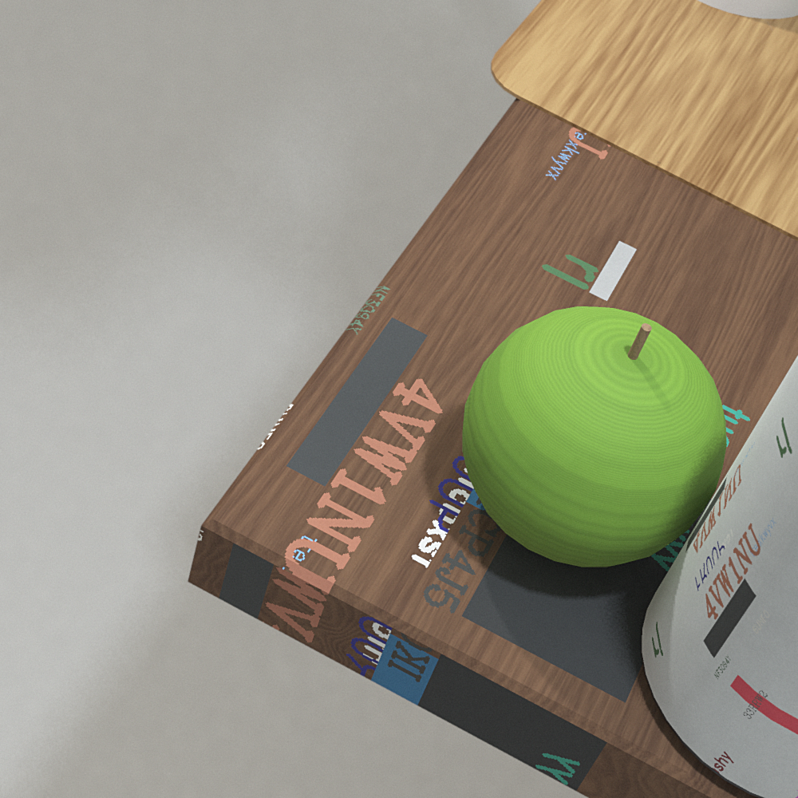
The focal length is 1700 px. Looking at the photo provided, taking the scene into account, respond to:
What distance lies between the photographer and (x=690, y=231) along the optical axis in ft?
1.758

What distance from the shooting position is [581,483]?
396mm

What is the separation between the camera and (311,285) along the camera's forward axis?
58.05 inches

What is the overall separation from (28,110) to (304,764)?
686 millimetres

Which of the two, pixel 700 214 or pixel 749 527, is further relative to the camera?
pixel 700 214

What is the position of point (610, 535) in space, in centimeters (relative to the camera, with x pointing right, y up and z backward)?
(5.0, -3.2, -40.3)

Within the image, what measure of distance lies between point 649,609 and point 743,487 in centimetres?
6.5

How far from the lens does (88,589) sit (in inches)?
48.10

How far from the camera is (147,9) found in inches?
65.82

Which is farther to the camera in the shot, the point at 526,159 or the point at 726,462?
the point at 526,159

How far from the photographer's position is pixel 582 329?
1.341 feet

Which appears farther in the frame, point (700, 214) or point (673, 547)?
point (700, 214)

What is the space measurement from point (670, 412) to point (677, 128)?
0.194 m

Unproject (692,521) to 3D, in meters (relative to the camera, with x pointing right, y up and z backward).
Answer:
(0.072, -0.030, -0.415)

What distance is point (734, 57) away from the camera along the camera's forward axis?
0.602m

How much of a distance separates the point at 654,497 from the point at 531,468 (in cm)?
3.0

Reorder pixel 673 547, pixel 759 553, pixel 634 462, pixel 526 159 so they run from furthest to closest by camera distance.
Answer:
pixel 526 159 > pixel 673 547 > pixel 634 462 > pixel 759 553

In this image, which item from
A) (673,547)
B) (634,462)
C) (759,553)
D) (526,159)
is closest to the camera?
(759,553)

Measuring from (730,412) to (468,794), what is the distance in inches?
29.51

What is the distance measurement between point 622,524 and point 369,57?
1.357 meters

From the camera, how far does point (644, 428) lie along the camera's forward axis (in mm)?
396

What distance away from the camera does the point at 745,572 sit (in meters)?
0.368

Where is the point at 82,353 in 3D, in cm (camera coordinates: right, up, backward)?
(-25.4, 3.7, -136.5)
